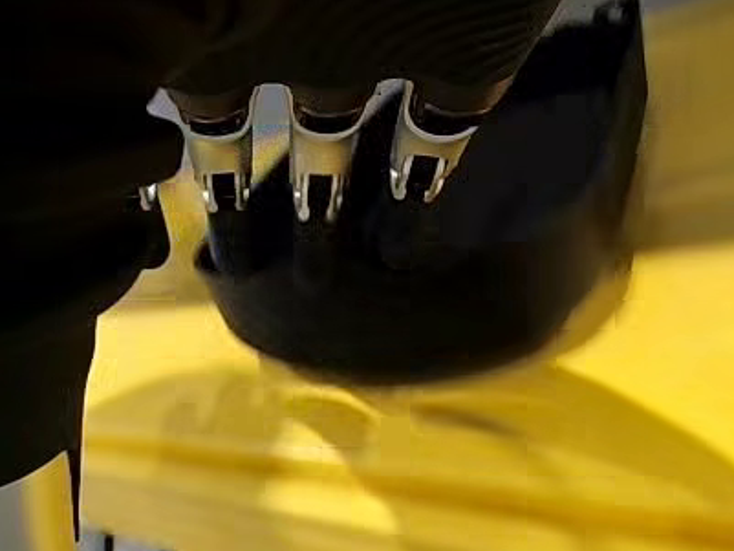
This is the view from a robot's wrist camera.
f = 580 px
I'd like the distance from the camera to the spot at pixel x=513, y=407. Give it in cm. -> About 14.1 centimeters from the camera.
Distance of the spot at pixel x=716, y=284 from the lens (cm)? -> Maybe 15.5 centimeters.
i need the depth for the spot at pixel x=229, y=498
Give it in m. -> Close to 0.148 meters.
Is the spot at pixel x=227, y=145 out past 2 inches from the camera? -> Yes
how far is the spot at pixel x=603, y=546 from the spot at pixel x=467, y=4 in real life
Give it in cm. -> 9.2 centimeters
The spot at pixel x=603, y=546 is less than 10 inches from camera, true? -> Yes
